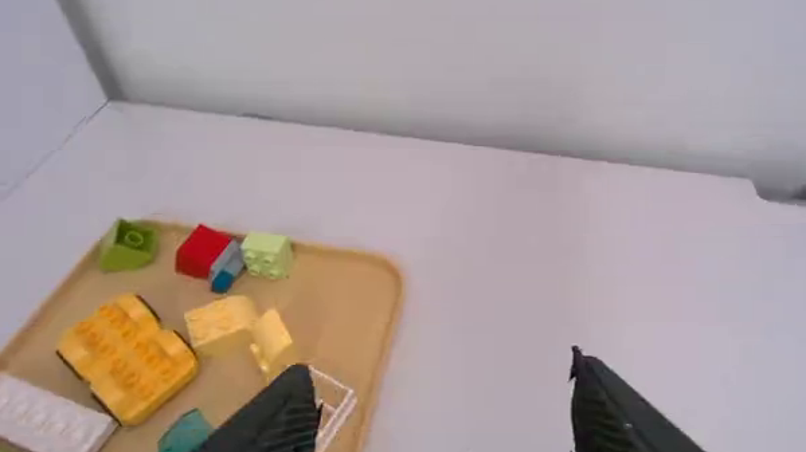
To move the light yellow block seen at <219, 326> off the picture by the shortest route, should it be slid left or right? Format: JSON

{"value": "left"}

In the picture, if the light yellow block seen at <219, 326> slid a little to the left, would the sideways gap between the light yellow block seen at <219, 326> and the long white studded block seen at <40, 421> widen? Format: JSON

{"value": "no"}

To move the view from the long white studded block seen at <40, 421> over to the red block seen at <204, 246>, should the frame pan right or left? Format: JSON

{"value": "right"}

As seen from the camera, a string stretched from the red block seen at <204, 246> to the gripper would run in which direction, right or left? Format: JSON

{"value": "right"}

